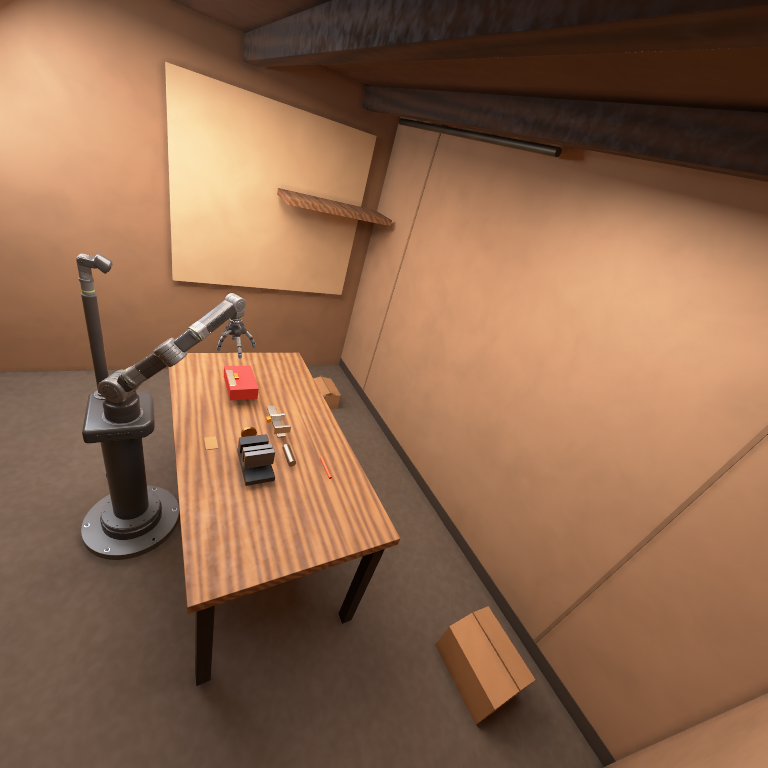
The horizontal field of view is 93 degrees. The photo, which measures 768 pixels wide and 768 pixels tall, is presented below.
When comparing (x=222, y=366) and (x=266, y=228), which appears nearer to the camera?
(x=222, y=366)

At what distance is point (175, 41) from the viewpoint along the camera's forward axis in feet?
7.348

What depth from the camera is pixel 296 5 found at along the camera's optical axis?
4.832 feet

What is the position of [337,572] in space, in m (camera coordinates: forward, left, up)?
(2.277, 0.291, -1.180)

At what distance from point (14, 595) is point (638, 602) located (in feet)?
9.669

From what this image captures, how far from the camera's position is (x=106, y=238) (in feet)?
8.708

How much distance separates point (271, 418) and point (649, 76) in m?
1.972

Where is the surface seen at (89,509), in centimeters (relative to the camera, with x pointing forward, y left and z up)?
(218.0, 176.5, -75.2)

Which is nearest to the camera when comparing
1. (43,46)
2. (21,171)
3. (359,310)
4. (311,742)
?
(311,742)

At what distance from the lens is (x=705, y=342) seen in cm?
141.3

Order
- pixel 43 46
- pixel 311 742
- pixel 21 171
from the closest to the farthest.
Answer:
pixel 311 742 → pixel 43 46 → pixel 21 171

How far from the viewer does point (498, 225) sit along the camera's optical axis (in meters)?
2.236

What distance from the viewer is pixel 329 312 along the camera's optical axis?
3.863 meters

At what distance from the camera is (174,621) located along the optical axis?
184.2 cm

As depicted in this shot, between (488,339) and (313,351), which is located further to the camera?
(313,351)

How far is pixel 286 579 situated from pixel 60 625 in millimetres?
1253

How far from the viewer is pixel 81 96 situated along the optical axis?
86.61 inches

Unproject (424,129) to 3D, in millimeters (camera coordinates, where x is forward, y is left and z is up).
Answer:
(2600, -290, 1820)

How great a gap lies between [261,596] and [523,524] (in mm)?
1573

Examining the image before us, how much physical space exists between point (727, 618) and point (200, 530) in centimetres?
206.4

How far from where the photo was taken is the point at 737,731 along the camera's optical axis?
1207mm

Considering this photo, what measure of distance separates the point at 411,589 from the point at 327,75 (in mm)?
3643

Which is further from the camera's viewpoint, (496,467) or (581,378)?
(496,467)
